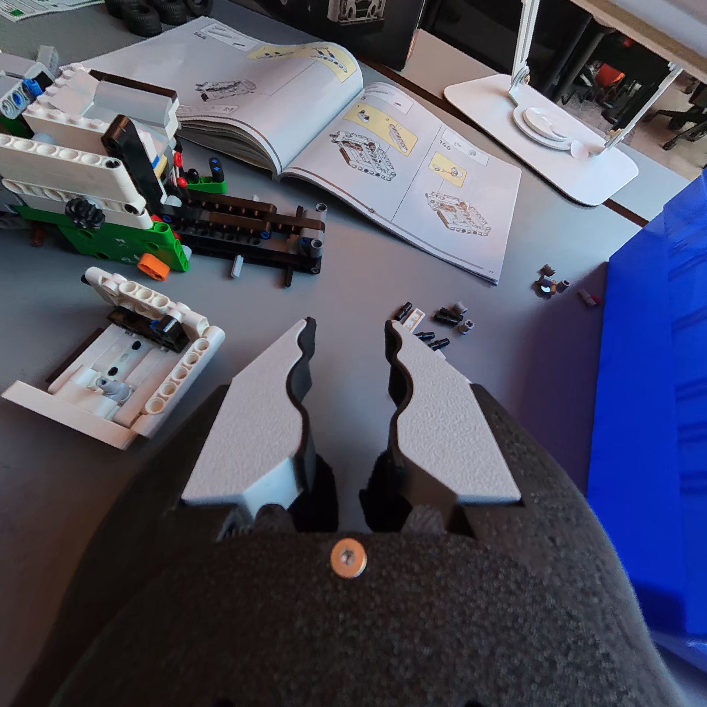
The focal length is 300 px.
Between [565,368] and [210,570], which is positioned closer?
[210,570]

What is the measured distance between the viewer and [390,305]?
20.3 centimetres

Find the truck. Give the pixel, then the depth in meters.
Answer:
(95,180), 0.127 meters

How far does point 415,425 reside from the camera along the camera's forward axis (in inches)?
3.11

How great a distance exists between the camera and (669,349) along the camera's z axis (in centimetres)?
16.4

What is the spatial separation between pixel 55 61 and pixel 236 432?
1.197 feet

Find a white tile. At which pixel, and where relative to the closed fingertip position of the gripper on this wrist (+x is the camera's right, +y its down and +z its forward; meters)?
(415, 319), offset (0.042, -0.008, 0.045)

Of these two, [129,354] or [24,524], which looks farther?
[129,354]

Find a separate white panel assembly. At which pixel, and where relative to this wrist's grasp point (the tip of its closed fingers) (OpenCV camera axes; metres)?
(122, 367), offset (-0.115, 0.022, -0.003)

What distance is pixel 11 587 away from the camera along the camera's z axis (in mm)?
109

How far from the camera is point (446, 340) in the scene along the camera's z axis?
193 mm

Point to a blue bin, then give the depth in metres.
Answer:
(650, 420), 0.154 metres

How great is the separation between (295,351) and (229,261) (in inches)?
4.62

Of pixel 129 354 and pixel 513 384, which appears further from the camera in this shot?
pixel 513 384

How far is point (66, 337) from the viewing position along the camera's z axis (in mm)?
151

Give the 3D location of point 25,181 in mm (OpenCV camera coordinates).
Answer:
(-144, -75, 130)

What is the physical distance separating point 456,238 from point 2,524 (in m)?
0.30

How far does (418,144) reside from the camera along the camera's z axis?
0.28m

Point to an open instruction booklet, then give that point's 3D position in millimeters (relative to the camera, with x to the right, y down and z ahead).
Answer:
(344, 133), at (-8, -185, 250)

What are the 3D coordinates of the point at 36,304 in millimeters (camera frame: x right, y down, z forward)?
(-166, -26, 155)

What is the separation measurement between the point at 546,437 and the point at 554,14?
1270 mm

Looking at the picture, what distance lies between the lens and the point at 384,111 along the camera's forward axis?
0.28 m
